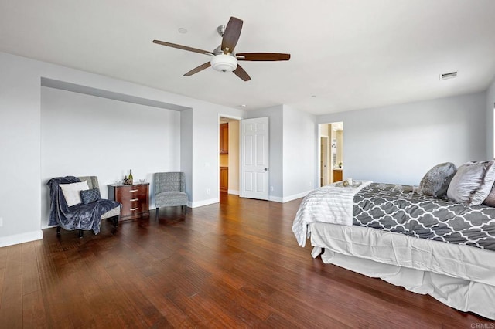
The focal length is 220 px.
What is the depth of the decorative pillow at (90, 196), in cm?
364.3
